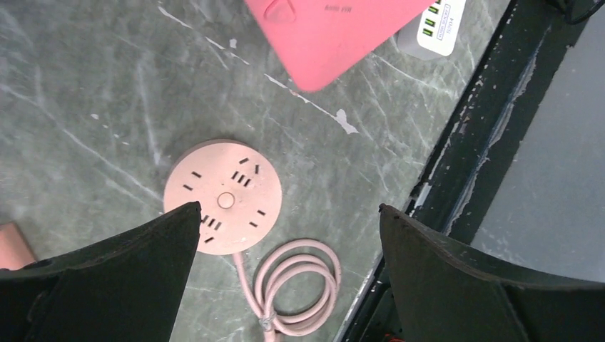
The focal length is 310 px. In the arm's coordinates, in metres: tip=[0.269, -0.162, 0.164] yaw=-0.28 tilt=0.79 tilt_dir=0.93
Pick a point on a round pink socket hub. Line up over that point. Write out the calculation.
Round pink socket hub: pixel (223, 176)
Where the gripper would land: (246, 170)
Gap right in the picture ≈ -0.020 m
Gap up in the picture ≈ -0.004 m
Picture right, in the arm's axes = (cos(yaw), sin(yaw)) = (cos(-0.28), sin(-0.28)) = (0.961, -0.276)
Picture up, in the arm's axes = (-sin(yaw), cos(yaw)) = (0.276, 0.961)
Move = gap right * picture right + gap up * picture up = -0.020 * (0.961, -0.276) + (-0.004) * (0.276, 0.961) = (-0.020, 0.002) m
Goal = tip + move = (0.269, -0.162) + (-0.020, 0.002) = (0.249, -0.160) m
Distance to move = sqrt((-0.020)^2 + 0.002^2) = 0.02010 m
Lined up before the move (within 0.02 m)? 0.02010 >= 0.02, so no
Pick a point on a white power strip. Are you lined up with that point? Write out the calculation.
White power strip: pixel (427, 35)
Where the gripper would land: (246, 170)
Gap right in the picture ≈ 0.182 m
Gap up in the picture ≈ 0.128 m
Picture right, in the arm's axes = (cos(yaw), sin(yaw)) = (cos(-0.28), sin(-0.28)) = (0.961, -0.276)
Picture up, in the arm's axes = (-sin(yaw), cos(yaw)) = (0.276, 0.961)
Move = gap right * picture right + gap up * picture up = 0.182 * (0.961, -0.276) + 0.128 * (0.276, 0.961) = (0.210, 0.073) m
Goal = tip + move = (0.269, -0.162) + (0.210, 0.073) = (0.479, -0.089) m
Distance to move = sqrt(0.210^2 + 0.073^2) = 0.222 m
Lined up (within 0.02 m)? 0.222 >= 0.02, so no
